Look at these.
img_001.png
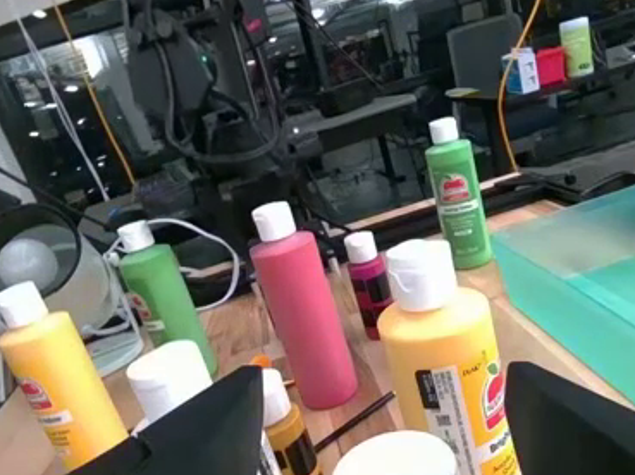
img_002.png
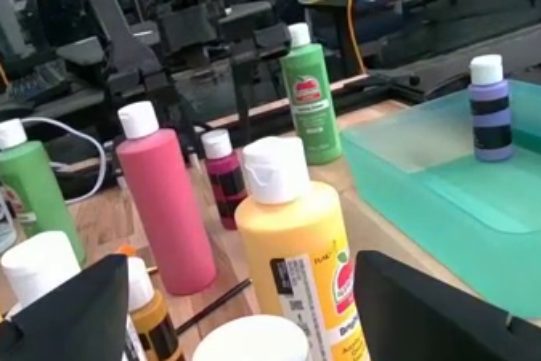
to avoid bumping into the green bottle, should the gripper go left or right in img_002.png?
Right
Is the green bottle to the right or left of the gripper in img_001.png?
Left
